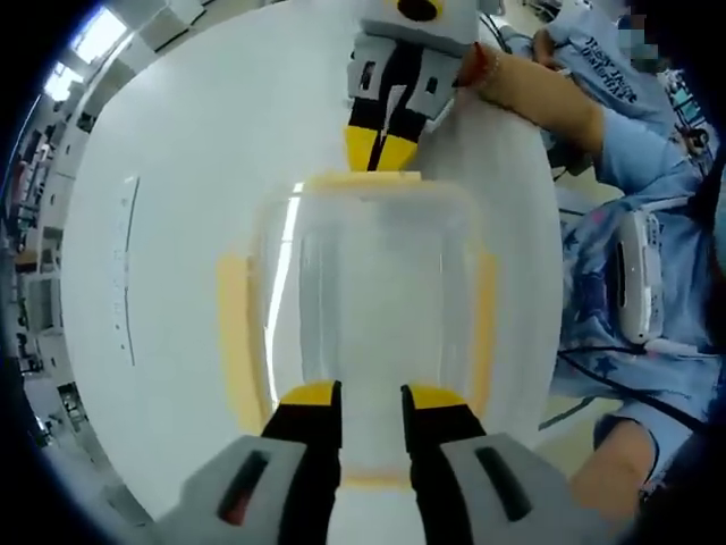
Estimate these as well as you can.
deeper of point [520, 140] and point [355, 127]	point [520, 140]
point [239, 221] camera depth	20.7 cm
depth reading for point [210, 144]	21.4 cm
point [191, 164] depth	21.4 cm
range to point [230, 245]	20.7 cm
